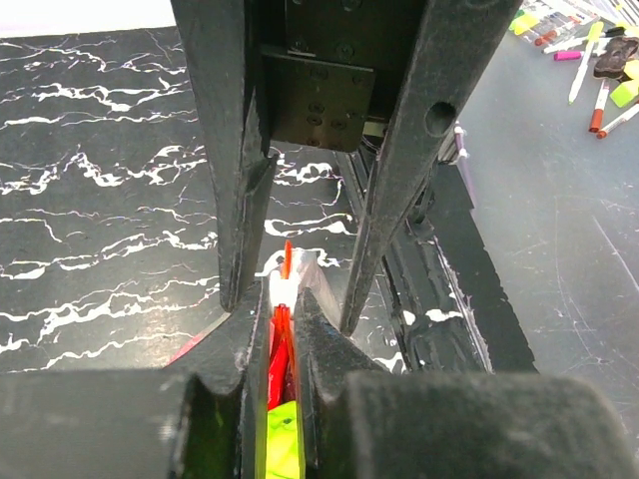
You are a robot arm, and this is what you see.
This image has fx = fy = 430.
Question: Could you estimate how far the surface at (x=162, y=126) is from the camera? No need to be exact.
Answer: Roughly 50 cm

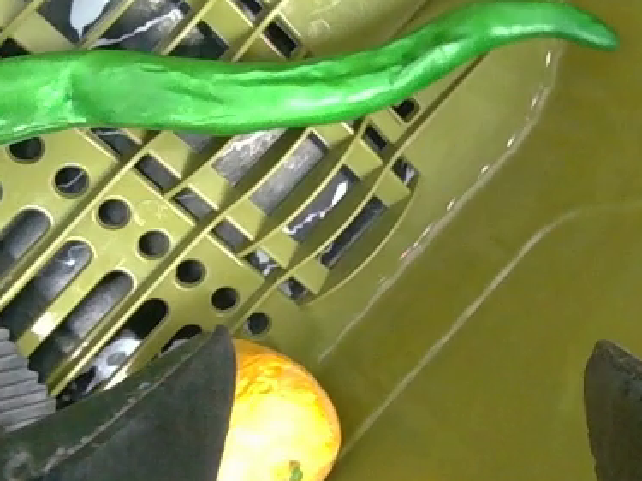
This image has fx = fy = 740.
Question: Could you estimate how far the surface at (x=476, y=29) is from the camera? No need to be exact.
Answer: Roughly 22 cm

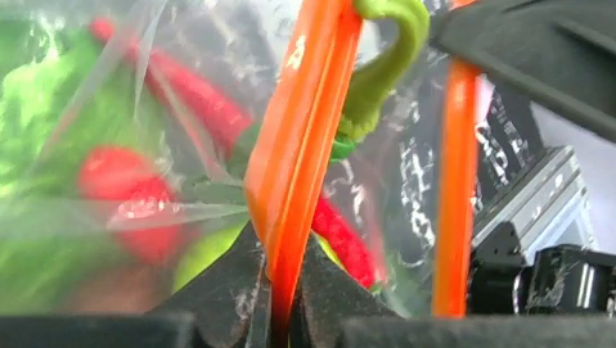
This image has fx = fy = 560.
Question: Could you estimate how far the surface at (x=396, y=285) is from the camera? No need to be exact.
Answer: Roughly 52 cm

